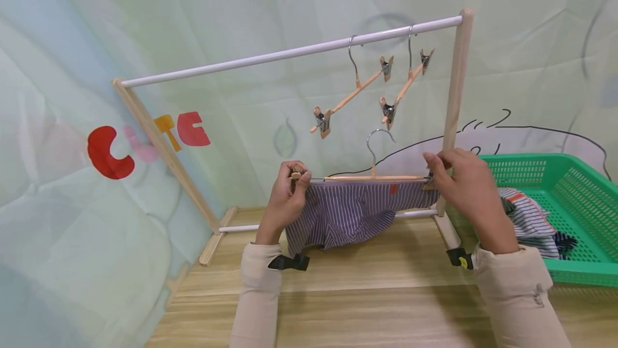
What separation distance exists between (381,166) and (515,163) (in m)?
0.329

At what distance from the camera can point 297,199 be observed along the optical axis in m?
0.379

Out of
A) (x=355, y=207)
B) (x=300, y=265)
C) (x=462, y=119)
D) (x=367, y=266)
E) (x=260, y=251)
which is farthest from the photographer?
(x=462, y=119)

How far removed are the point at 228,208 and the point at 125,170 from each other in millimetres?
335

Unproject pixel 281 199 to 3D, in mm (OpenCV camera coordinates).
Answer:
(-59, 45, 377)

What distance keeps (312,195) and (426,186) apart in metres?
0.206

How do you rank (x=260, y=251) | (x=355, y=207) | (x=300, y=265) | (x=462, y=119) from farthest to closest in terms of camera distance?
1. (x=462, y=119)
2. (x=355, y=207)
3. (x=300, y=265)
4. (x=260, y=251)

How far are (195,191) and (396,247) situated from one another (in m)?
0.498

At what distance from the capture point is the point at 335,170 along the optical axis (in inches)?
25.71

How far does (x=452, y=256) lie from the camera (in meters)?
0.371

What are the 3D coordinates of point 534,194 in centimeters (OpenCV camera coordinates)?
(54.1, 5.7, 59.1)

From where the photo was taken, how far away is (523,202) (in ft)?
1.344

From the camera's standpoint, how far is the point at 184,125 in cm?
58.3

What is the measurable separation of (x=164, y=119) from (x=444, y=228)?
0.705m

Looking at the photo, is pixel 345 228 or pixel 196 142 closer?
pixel 345 228

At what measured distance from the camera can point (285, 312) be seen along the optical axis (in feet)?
1.469

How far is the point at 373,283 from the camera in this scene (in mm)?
469

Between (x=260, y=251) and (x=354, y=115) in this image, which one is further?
(x=354, y=115)

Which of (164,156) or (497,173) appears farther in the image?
(497,173)

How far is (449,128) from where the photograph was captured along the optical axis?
1.478 ft

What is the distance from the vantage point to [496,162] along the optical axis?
603mm

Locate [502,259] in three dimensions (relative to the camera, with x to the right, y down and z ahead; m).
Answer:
(0.227, 0.117, 0.291)

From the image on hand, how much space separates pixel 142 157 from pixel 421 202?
0.564m
